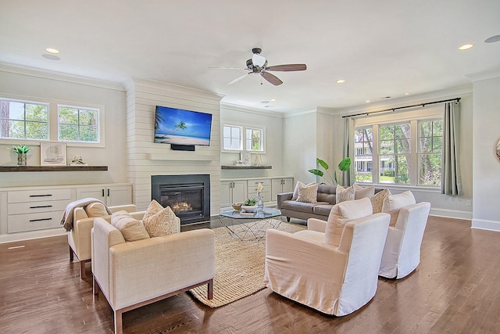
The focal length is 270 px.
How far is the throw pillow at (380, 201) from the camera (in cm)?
336.7
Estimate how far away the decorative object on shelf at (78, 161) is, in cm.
516.4
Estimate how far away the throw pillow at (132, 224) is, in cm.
218.8
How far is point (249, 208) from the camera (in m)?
4.582
